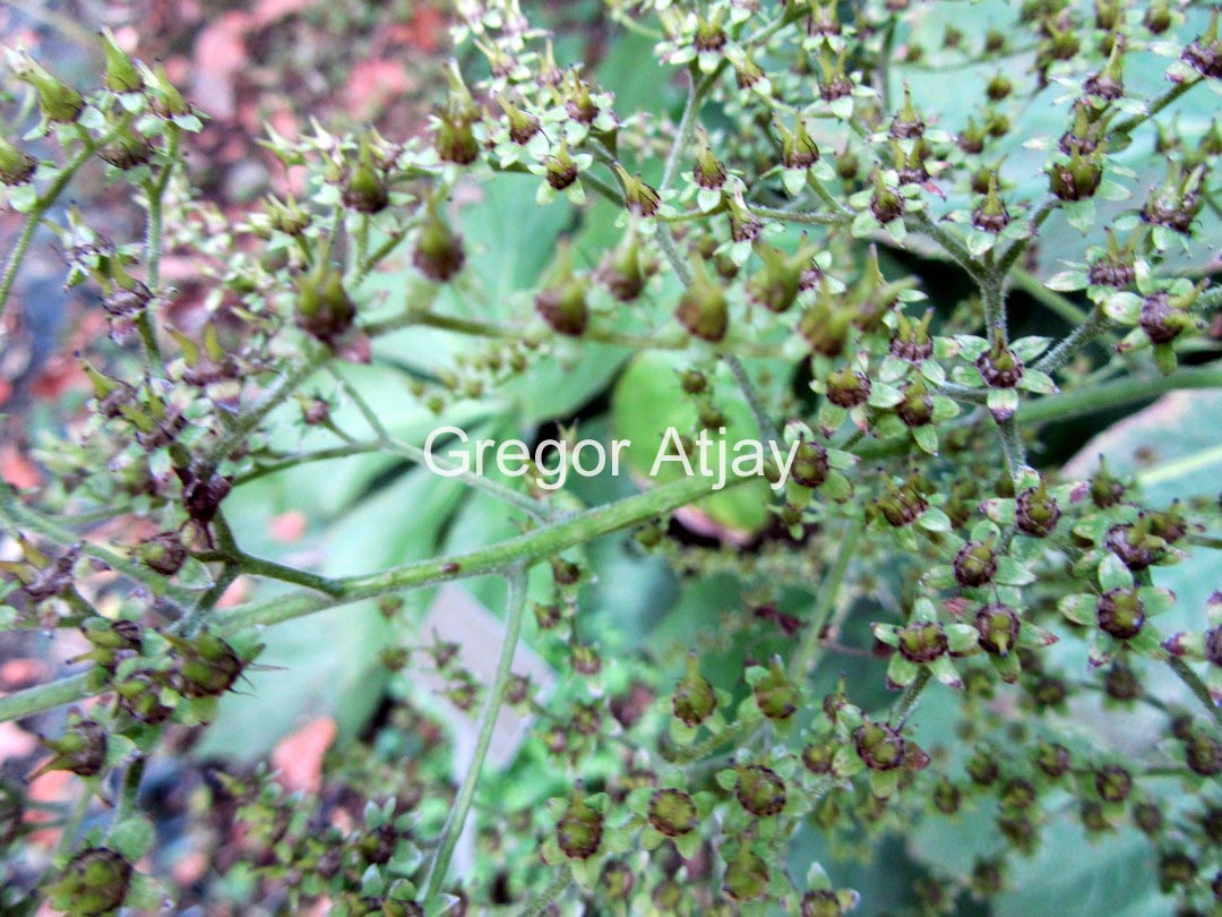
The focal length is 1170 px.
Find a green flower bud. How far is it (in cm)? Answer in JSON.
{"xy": [564, 297], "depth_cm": 9.9}
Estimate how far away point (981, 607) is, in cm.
12.8
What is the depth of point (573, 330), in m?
0.100
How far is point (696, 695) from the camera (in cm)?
13.6
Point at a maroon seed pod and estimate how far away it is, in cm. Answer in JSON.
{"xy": [693, 696], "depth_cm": 13.6}
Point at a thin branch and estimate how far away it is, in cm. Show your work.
Position in the image: (484, 731)
Edge pixels: (430, 898), (523, 567)
Apparent size = √((523 − 430)² + (898 − 567)²) = 344 px
True size ≈ 4.1 cm
Distance from the camera = focal length × true size / apparent size = 1170 × 4.1 / 344 = 13.9 cm
